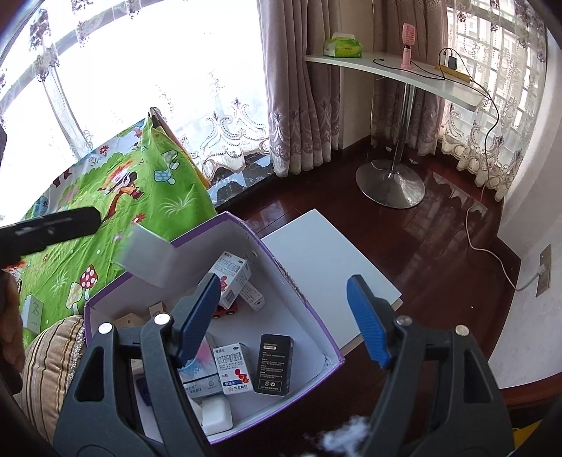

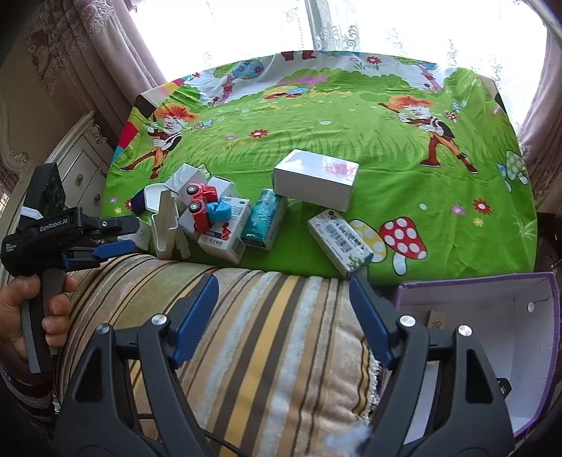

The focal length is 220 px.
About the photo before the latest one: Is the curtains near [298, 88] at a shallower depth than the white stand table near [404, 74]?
No.
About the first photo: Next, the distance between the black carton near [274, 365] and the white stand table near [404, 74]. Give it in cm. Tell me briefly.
Best guess: 77.9cm.
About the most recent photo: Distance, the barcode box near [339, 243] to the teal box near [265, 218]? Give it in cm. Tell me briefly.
I get 8.6cm.
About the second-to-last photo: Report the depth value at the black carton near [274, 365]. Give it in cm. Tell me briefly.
22.3cm, roughly.
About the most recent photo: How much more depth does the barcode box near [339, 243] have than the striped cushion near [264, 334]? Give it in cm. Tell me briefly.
About 7.0cm.
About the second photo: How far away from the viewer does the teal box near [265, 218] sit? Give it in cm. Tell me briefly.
That's 24.3cm.
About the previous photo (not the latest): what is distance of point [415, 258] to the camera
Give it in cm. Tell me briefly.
Maybe 85.2cm.
